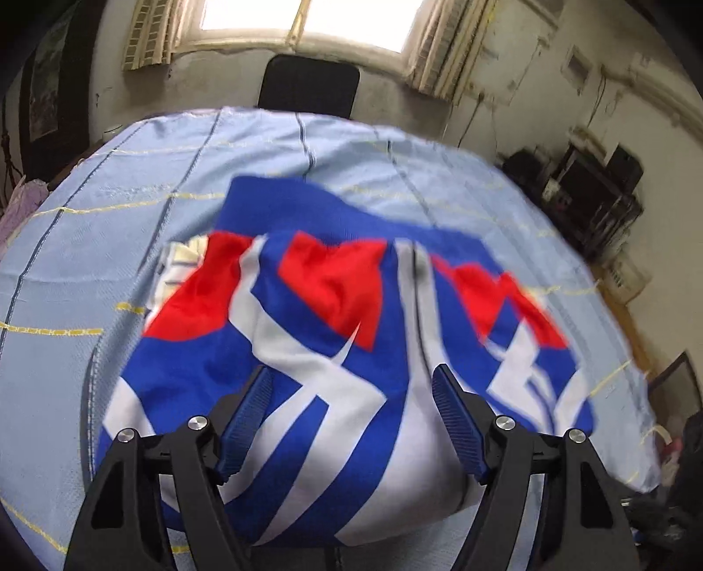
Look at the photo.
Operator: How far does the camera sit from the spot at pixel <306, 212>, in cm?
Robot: I'd estimate 16.7 centimetres.
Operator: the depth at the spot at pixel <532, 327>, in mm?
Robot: The depth is 196 millimetres.
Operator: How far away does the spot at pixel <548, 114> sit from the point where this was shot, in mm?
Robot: Somewhere near 1026 millimetres.
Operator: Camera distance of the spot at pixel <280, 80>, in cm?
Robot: About 86.6 centimetres.
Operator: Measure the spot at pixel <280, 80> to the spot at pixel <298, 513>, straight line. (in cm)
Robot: Straight line: 134.1 centimetres.
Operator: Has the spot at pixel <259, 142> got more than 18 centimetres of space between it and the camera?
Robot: Yes.
